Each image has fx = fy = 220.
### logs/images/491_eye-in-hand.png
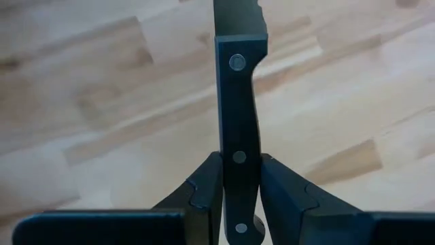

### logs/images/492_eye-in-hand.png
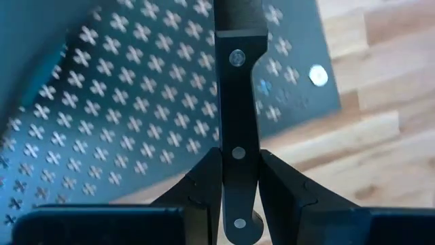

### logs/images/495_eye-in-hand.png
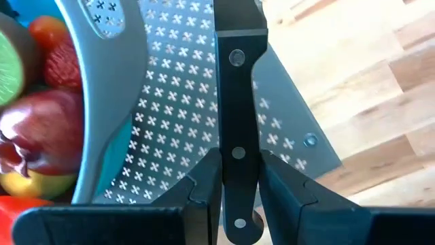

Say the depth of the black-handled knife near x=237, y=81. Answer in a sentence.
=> Measured from the camera, the black-handled knife near x=237, y=81 is 88 millimetres away.
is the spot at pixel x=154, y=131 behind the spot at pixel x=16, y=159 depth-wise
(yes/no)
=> Yes
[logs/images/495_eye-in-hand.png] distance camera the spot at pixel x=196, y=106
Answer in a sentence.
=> The depth at the spot at pixel x=196, y=106 is 159 millimetres.
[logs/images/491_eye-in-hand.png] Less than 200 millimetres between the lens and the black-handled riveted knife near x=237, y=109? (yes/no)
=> Yes
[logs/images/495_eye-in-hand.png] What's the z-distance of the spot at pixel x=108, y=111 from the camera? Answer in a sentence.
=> The z-distance from the camera to the spot at pixel x=108, y=111 is 86 millimetres.
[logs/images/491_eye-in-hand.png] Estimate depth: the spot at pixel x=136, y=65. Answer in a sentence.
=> The camera is separated from the spot at pixel x=136, y=65 by 194 millimetres.
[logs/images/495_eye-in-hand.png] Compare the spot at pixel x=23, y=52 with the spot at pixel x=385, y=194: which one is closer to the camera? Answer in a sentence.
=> In the comparison between the spot at pixel x=23, y=52 and the spot at pixel x=385, y=194, the closer to the camera is the spot at pixel x=23, y=52.
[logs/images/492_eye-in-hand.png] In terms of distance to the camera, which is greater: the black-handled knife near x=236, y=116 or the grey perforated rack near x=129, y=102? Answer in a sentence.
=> From the camera's viewpoint, the farther of the black-handled knife near x=236, y=116 and the grey perforated rack near x=129, y=102 is the grey perforated rack.
